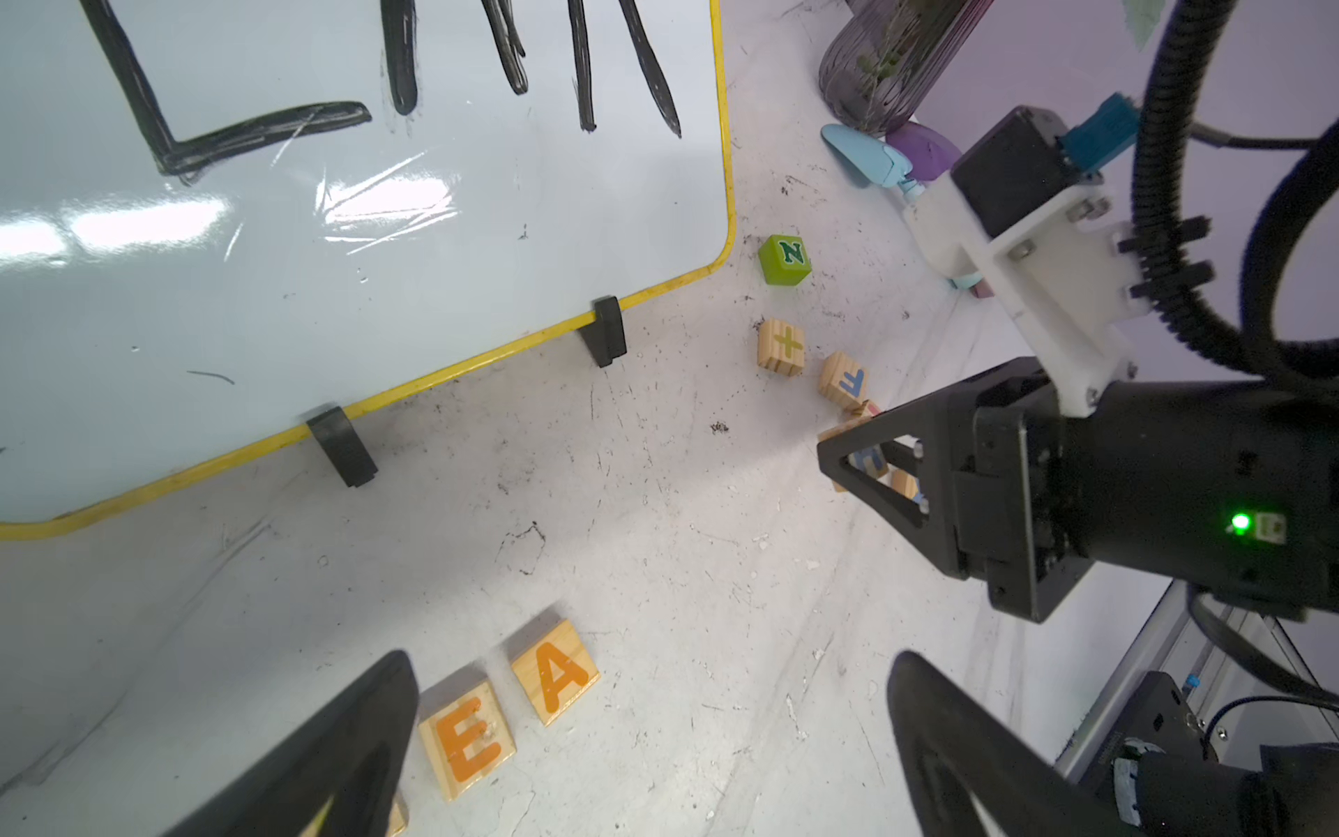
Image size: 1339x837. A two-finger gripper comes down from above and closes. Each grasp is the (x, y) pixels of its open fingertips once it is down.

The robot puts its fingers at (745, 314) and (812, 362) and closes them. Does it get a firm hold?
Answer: Yes

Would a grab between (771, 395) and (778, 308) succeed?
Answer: Yes

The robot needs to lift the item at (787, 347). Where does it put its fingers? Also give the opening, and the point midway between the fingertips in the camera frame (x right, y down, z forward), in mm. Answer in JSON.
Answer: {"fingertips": [[751, 308], [805, 397]], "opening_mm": 72, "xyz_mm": [86, -41, 338]}

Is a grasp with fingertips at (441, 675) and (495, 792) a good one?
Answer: Yes

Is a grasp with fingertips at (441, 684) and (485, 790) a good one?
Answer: Yes

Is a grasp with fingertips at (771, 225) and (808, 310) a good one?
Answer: Yes

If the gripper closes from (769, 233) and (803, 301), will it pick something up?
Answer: Yes

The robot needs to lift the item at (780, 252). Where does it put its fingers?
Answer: [[780, 230], [787, 307]]

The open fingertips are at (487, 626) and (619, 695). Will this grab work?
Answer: Yes

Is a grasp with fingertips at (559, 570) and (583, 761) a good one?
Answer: Yes

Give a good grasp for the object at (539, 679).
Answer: [[522, 611], [582, 726]]

